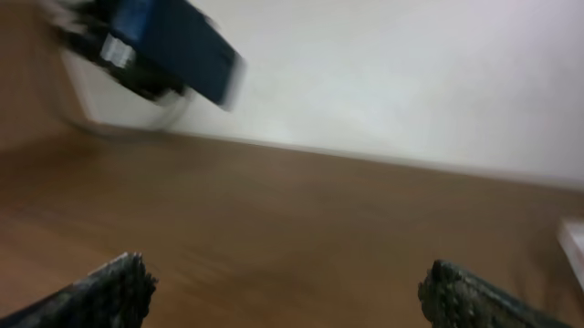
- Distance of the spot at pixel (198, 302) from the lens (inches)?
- 12.1 inches
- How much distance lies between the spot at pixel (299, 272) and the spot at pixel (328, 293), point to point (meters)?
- 0.043 meters
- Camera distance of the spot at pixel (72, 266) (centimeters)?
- 36.5 centimeters
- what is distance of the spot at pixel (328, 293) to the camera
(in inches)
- 12.2 inches
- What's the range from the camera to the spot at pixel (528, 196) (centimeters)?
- 45.7 centimeters
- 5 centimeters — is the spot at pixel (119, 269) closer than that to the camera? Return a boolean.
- false
